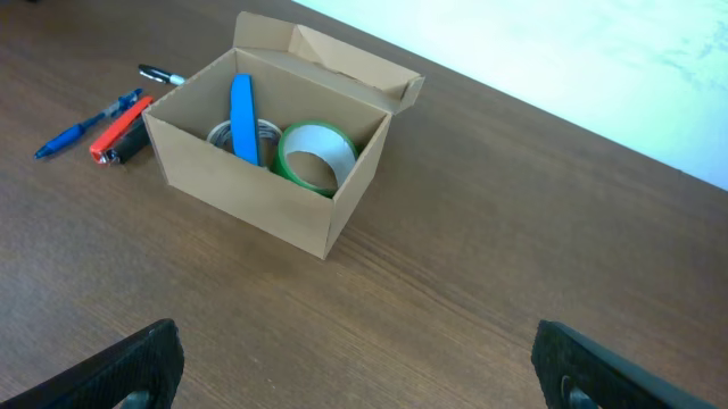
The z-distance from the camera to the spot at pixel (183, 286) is 34.0 centimetres.
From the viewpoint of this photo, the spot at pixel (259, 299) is 34.5 centimetres away.
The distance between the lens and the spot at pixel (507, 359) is 35.1 centimetres.
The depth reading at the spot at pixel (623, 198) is 51.9 centimetres.
